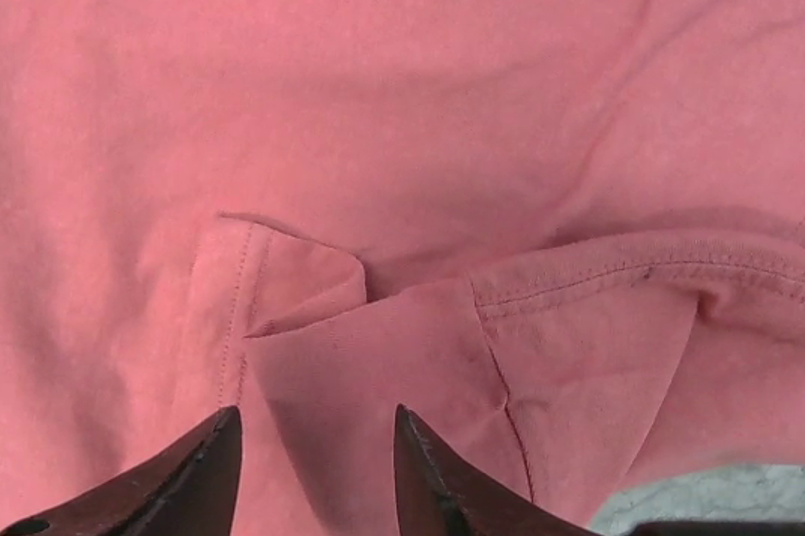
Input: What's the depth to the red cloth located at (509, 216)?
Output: 18.6 cm
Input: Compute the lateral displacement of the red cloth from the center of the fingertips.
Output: right 5.9 cm
